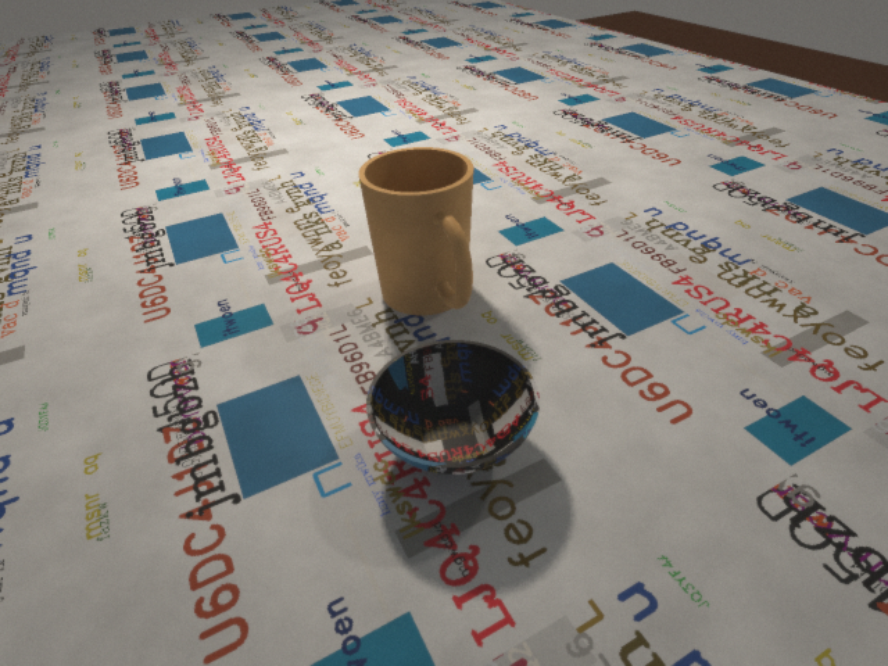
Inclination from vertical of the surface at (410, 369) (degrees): 28°
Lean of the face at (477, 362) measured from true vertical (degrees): 29°
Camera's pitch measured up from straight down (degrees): 50°
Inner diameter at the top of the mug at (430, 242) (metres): 0.067 metres
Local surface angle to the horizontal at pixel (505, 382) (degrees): 57°
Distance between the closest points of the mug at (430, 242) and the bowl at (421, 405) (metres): 0.036 metres
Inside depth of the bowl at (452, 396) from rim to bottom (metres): 0.034 metres
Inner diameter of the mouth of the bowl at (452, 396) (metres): 0.083 metres
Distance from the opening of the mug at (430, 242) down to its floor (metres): 0.093 metres
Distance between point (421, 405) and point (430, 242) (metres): 0.107 metres
